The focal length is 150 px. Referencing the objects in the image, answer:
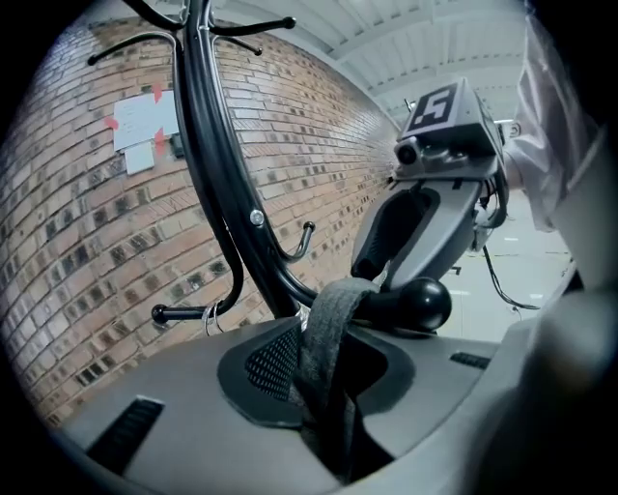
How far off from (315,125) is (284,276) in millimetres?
997

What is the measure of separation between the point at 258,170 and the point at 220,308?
0.540 metres

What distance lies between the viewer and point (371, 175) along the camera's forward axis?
1340 millimetres

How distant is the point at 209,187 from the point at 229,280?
1.417 ft

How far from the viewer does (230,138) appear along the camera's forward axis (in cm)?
10.0

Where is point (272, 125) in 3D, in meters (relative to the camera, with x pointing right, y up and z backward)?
(-0.172, 0.556, -0.545)

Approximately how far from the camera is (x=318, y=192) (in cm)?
76.4

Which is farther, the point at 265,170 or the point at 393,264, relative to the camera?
the point at 265,170

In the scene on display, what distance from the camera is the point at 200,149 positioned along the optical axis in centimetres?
9.1

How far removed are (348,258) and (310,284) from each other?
383 mm

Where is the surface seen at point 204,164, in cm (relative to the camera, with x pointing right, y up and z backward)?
(-8.8, 6.8, -9.6)

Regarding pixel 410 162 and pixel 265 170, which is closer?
pixel 410 162

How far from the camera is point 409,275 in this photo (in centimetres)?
7.2

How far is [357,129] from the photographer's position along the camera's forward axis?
1.182m

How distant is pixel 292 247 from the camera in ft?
2.113

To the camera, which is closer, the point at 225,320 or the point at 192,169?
the point at 192,169

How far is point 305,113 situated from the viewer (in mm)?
689

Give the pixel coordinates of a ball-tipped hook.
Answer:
(421, 305)
